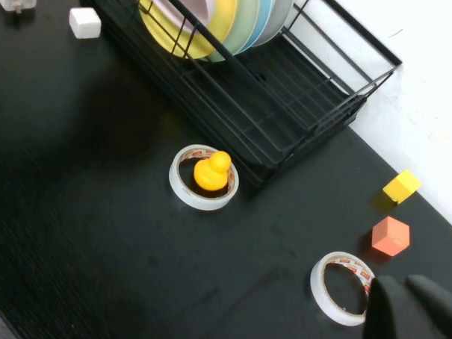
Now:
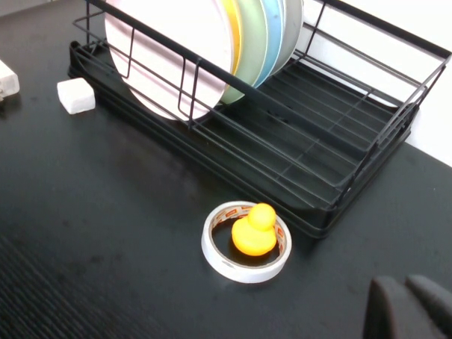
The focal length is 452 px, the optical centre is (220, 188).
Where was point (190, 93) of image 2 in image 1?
[183, 47]
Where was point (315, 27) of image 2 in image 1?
[301, 9]
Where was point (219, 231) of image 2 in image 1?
[185, 165]
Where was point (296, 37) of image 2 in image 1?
[282, 18]
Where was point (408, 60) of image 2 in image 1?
[367, 59]
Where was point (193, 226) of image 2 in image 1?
[164, 157]
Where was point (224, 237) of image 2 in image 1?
[188, 170]
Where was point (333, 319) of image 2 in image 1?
[255, 247]
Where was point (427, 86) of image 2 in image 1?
[377, 84]
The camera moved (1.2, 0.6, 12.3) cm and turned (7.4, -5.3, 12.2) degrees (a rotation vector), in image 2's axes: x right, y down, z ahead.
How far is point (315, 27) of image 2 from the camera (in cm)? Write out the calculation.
In image 1: (301, 9)
Lens distortion: small
With the camera's turn undone = (301, 9) rotated by (-7.4, 5.3, -12.2) degrees = (307, 54)
Parallax in y = 54 - 27 = 27 px
Pixels from centre = 54 - 188 = -134 px
Depth = (focal length · move down - pixels from centre · move ahead) / parallax = (452 · 0.6 - (-134) · 12.3) / 27 = (271.2 - (-1648.2)) / 27 = 1919.4 / 27 = 71.1 cm
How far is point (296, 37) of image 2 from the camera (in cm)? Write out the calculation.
In image 1: (282, 18)
Lens distortion: small
With the camera's turn undone = (282, 18) rotated by (-7.4, 5.3, -12.2) degrees = (291, 67)
Parallax in y = 67 - 37 = 30 px
Pixels from centre = 67 - 188 = -121 px
Depth = (focal length · move down - pixels from centre · move ahead) / parallax = (452 · 0.6 - (-121) · 12.3) / 30 = (271.2 - (-1488.3)) / 30 = 1759.5 / 30 = 58.6 cm
